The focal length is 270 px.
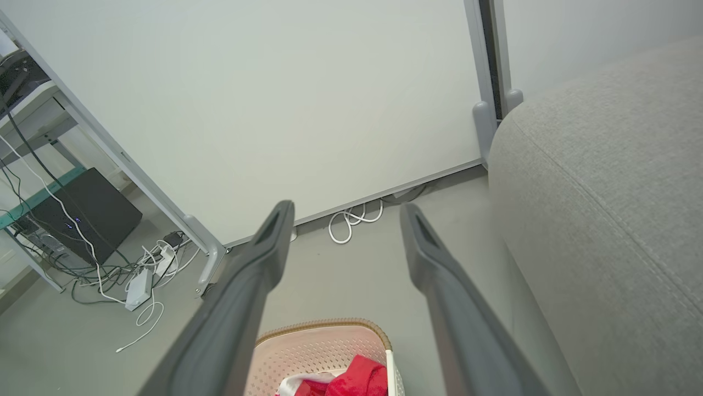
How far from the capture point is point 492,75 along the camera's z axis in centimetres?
64.1

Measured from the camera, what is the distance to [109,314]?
3.630 feet

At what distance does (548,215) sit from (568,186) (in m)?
0.039

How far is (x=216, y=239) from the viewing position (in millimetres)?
970

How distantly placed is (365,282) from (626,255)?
55.7cm

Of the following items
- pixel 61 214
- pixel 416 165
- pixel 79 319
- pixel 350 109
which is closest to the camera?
pixel 350 109

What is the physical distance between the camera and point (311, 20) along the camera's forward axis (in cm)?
56.9

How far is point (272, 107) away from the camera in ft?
2.240

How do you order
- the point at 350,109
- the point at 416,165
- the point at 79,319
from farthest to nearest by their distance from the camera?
the point at 79,319 > the point at 416,165 > the point at 350,109

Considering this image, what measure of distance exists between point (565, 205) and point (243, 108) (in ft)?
2.258

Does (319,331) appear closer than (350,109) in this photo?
Yes

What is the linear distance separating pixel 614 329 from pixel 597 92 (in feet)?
0.909

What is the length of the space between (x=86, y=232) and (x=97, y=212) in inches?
8.94

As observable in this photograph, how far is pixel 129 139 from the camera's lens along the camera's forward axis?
740 mm

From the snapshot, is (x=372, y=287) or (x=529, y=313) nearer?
(x=529, y=313)

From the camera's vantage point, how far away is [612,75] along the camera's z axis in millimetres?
330

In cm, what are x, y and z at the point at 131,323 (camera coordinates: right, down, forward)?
(-83.1, 48.7, 98.5)

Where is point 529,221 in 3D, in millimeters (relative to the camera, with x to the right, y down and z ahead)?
(225, 32, 329)

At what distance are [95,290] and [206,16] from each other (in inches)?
60.97

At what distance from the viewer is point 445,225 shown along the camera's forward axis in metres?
0.728

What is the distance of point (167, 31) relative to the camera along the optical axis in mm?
581

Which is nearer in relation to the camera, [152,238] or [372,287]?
[372,287]

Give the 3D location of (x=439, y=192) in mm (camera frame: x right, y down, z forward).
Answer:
(283, -11, 843)
